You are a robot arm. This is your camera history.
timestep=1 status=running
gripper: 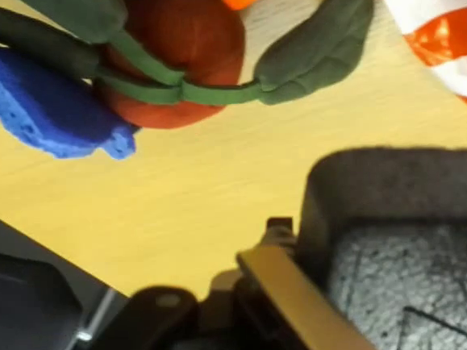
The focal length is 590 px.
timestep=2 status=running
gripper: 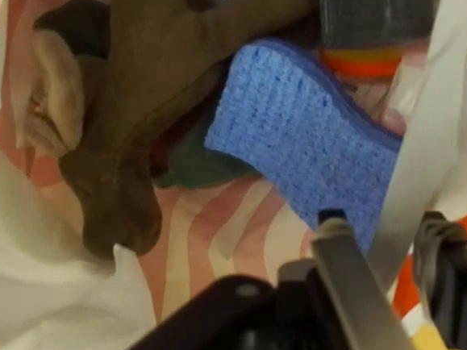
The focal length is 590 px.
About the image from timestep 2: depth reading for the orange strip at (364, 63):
11.7 inches.
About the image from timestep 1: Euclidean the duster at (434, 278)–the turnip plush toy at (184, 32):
7.7 inches.
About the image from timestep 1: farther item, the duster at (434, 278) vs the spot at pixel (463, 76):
The spot at pixel (463, 76).
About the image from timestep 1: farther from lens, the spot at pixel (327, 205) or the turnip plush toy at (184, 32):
The turnip plush toy at (184, 32).
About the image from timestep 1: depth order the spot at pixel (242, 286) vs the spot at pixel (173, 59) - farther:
The spot at pixel (173, 59).
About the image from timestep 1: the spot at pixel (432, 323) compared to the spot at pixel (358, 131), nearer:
The spot at pixel (432, 323).
